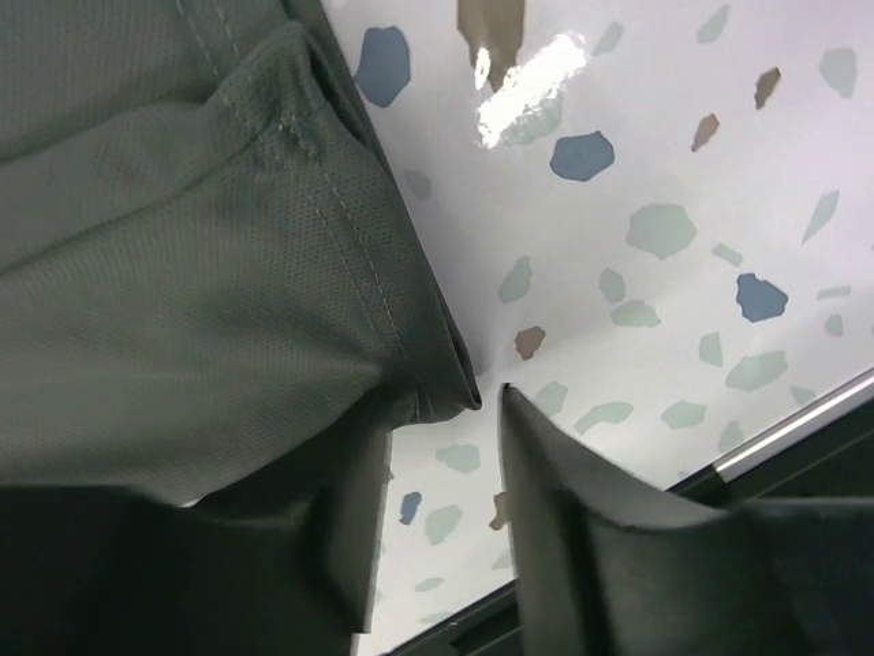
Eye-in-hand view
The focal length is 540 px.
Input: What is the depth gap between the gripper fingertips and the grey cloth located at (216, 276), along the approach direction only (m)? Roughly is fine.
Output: 0.01
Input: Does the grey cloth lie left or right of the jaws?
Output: left
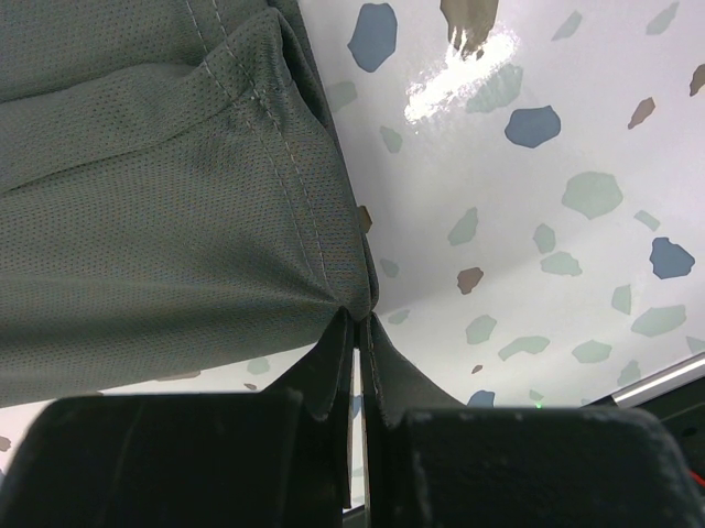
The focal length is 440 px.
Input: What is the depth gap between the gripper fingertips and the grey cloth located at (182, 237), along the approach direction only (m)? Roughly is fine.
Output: 0.01
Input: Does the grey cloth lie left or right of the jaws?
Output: left
